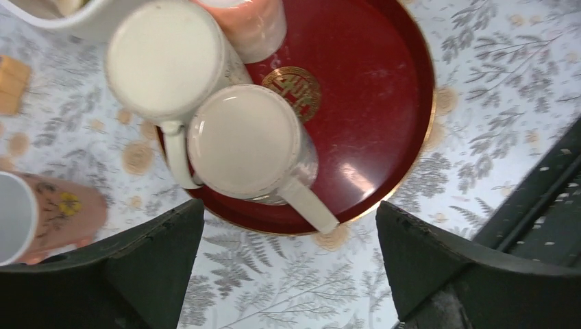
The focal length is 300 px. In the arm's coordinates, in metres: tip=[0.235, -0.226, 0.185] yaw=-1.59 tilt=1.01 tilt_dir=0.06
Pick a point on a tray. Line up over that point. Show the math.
Tray: pixel (349, 70)
Where the gripper would land: (300, 205)
Gap right in the picture ~ 0.046 m
Gap up in the picture ~ 0.151 m
Picture right, in the arm's axes = (cos(yaw), sin(yaw)) = (cos(-1.59), sin(-1.59)) = (-0.019, -1.000)
Picture up, in the arm's axes = (-sin(yaw), cos(yaw)) = (1.000, -0.019)
Move = gap right * picture right + gap up * picture up = 0.046 * (-0.019, -1.000) + 0.151 * (1.000, -0.019) = (0.150, -0.049) m
Target = tip + move = (0.235, -0.226) + (0.150, -0.049) = (0.385, -0.275) m
Length of the move = sqrt(0.150**2 + (-0.049)**2) = 0.158 m
Lined up before the move (within 0.02 m)? 0.158 >= 0.02, so no
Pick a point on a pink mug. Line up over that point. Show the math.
Pink mug: pixel (53, 215)
Where the gripper would land: (300, 205)
Gap right in the picture ~ -0.218 m
Gap up in the picture ~ -0.010 m
Picture right, in the arm's axes = (cos(yaw), sin(yaw)) = (cos(-1.59), sin(-1.59)) = (-0.019, -1.000)
Picture up, in the arm's axes = (-sin(yaw), cos(yaw)) = (1.000, -0.019)
Move = gap right * picture right + gap up * picture up = -0.218 * (-0.019, -1.000) + (-0.010) * (1.000, -0.019) = (-0.006, 0.218) m
Target = tip + move = (0.235, -0.226) + (-0.006, 0.218) = (0.229, -0.008) m
Length of the move = sqrt((-0.006)**2 + 0.218**2) = 0.218 m
Lined up before the move (within 0.02 m)? 0.218 >= 0.02, so no
